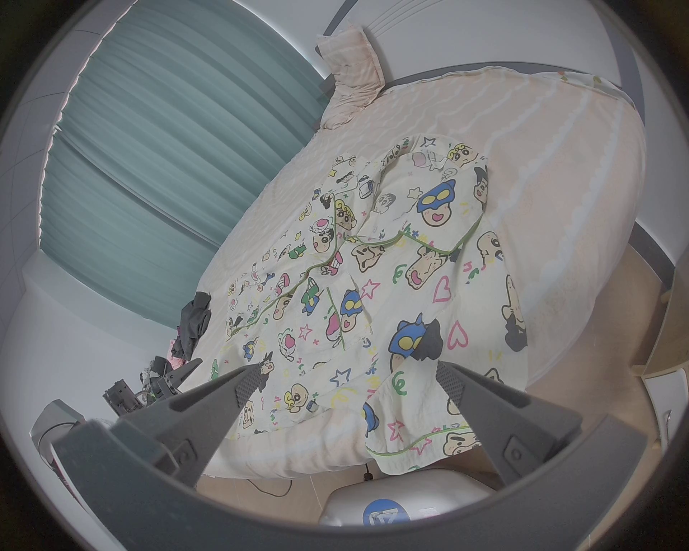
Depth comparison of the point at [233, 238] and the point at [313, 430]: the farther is the point at [233, 238].
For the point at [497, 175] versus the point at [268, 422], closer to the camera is the point at [497, 175].
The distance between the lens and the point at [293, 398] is 7.8 in.
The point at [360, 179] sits 11.8 in from the camera.
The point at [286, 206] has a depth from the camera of 22.3 in.
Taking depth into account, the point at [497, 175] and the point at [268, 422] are 17.1 in apart.
